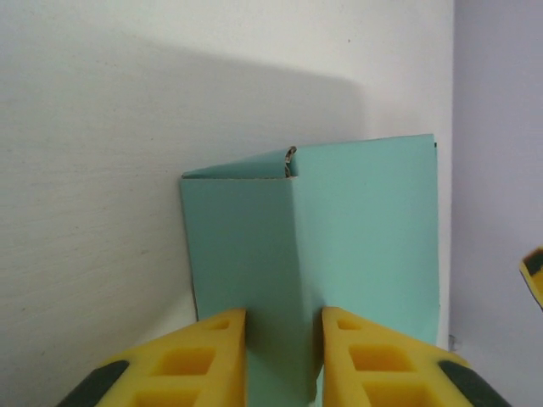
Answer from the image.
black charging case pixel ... Not in view.
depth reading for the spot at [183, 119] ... 4.1 inches.
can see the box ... Yes.
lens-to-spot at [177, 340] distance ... 2.9 inches.
